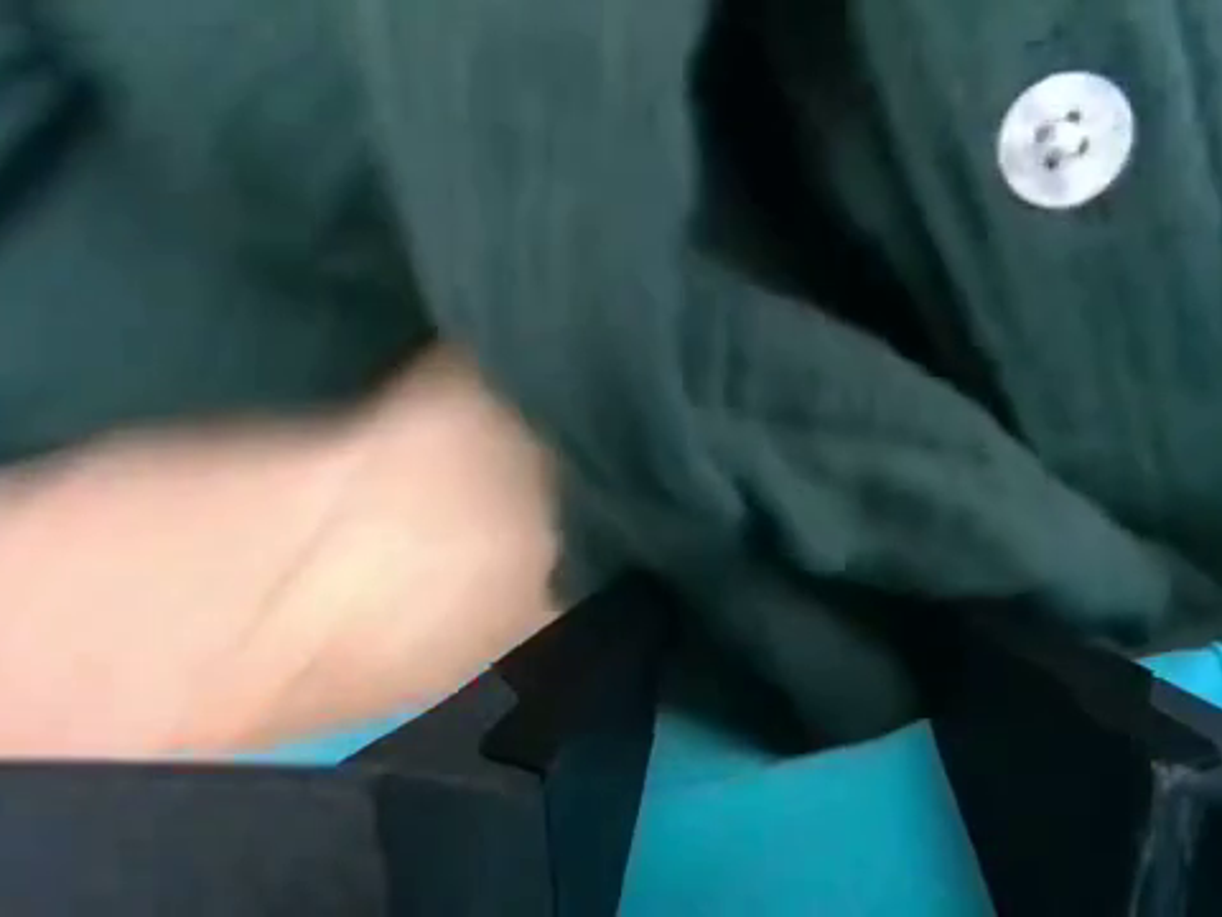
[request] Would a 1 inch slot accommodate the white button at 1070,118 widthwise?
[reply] yep
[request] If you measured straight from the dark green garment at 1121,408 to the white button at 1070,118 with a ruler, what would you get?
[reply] about 1.2 inches
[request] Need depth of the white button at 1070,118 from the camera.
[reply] about 2.9 inches
